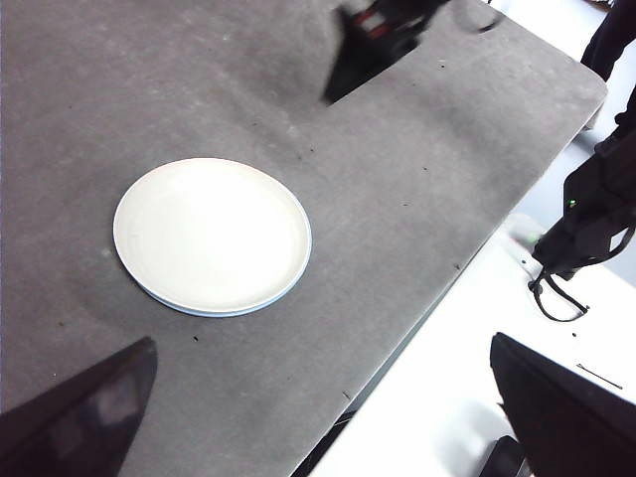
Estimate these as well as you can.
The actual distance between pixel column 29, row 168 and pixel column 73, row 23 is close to 28 cm.
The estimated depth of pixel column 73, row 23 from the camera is 66 cm.
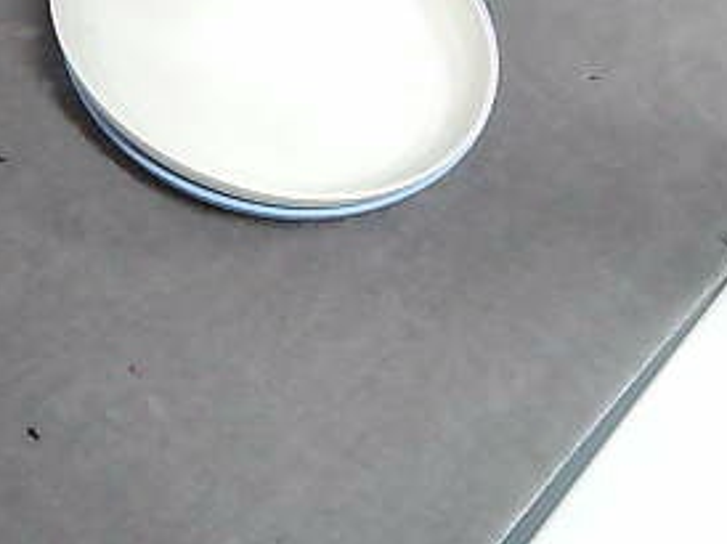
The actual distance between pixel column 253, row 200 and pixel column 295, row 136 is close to 4 cm.
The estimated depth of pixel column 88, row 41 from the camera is 52 cm.
